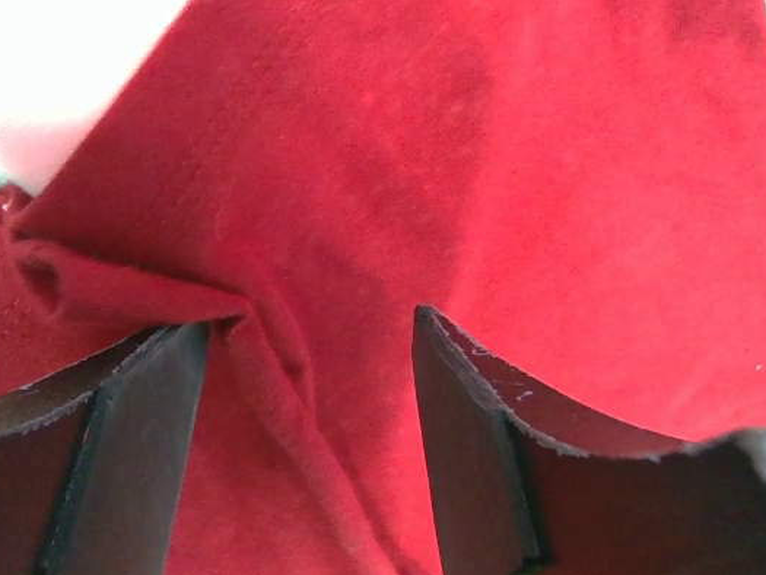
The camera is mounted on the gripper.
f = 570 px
How far must I translate sideways so my jaws align with the red cloth @ 504,111 (mm)? Answer in a sentence. The sideways correction needed to align the end effector with the red cloth @ 504,111 is 57 mm to the right.
Report the depth value at the red cloth @ 504,111. [mm] Answer in a sentence. Relative to the camera, the red cloth @ 504,111 sits at a depth of 172 mm.
